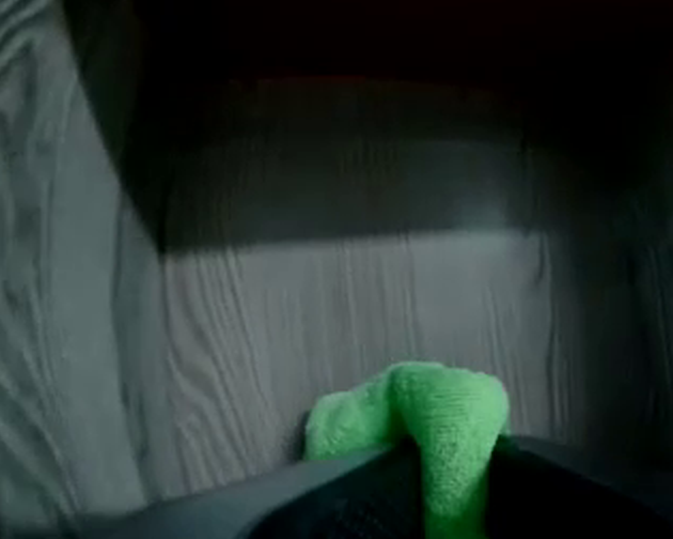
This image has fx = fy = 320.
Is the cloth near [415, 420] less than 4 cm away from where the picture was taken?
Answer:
No
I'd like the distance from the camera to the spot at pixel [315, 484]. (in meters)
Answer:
~0.06 m
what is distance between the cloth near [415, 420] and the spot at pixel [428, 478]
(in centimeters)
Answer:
~2 cm
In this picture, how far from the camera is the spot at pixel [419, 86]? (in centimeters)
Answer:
~16 cm
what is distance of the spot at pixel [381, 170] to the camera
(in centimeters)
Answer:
~15 cm
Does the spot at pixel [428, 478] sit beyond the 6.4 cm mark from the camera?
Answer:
Yes
